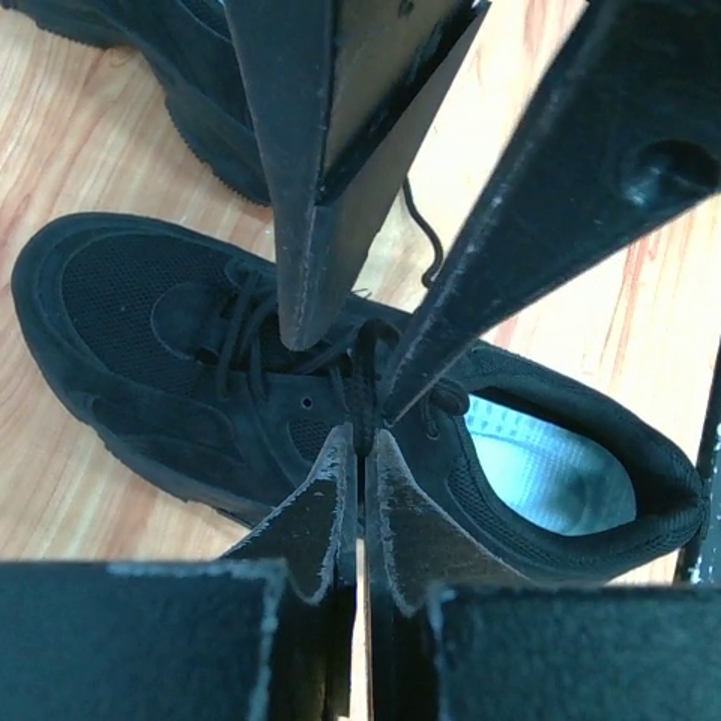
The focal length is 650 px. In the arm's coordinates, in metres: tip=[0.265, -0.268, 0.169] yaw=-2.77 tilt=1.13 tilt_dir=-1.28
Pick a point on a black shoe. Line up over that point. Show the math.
Black shoe: pixel (214, 409)
Going straight down, the gripper lands at: (301, 483)
Offset right in the picture ≈ -0.039 m
Offset up in the picture ≈ 0.022 m
Picture right, in the arm's axes = (cos(yaw), sin(yaw)) = (cos(-2.77), sin(-2.77)) = (-0.932, -0.363)
Picture up, in the arm's axes = (-sin(yaw), cos(yaw)) = (0.363, -0.932)
Move = offset right · picture right + offset up · picture up = -0.039 · (-0.932, -0.363) + 0.022 · (0.363, -0.932) = (0.044, -0.006) m
Goal = tip + move = (0.265, -0.268) + (0.044, -0.006) = (0.309, -0.274) m
Length of the move = √(0.044² + (-0.006)²) = 0.044 m
Lined up to begin with (within 0.02 m)? 0.044 ≥ 0.02, so no
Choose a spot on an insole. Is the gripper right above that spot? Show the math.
Insole: pixel (558, 479)
Going straight down, the gripper lands at: (301, 483)
Offset right in the picture ≈ 0.104 m
Offset up in the picture ≈ 0.001 m
Picture right, in the arm's axes = (cos(yaw), sin(yaw)) = (cos(-2.77), sin(-2.77)) = (-0.932, -0.363)
Picture up, in the arm's axes = (-sin(yaw), cos(yaw)) = (0.363, -0.932)
Move = offset right · picture right + offset up · picture up = 0.104 · (-0.932, -0.363) + 0.001 · (0.363, -0.932) = (-0.097, -0.039) m
Goal = tip + move = (0.265, -0.268) + (-0.097, -0.039) = (0.168, -0.307) m
Length of the move = √((-0.097)² + (-0.039)²) = 0.105 m
Lined up (within 0.02 m)? 0.105 ≥ 0.02, so no
